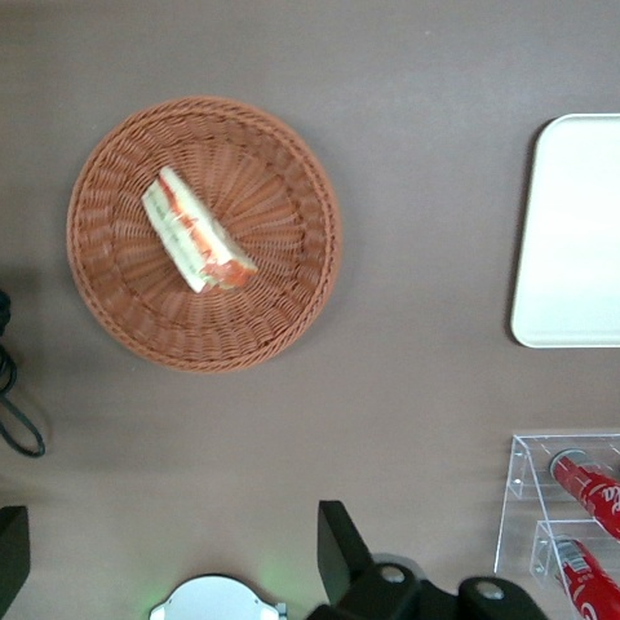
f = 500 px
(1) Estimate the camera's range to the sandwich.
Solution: 510 millimetres.
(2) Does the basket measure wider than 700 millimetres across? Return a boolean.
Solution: False
